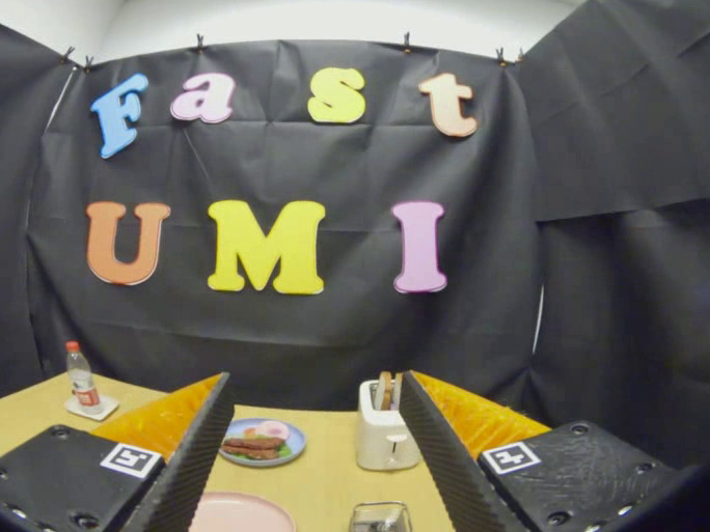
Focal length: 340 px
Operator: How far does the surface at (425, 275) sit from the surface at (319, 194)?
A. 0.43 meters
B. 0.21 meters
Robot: A
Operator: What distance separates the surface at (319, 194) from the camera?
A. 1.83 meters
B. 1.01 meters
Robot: B
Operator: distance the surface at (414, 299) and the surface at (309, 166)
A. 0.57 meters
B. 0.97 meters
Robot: A
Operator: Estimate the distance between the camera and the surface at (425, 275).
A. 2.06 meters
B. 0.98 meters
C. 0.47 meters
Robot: B
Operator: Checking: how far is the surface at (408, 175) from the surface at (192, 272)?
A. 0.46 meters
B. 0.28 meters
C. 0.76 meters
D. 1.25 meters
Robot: C
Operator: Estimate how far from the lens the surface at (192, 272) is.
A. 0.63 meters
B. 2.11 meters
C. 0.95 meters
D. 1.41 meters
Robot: C
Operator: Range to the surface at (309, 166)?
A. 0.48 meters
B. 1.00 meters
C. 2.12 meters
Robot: B
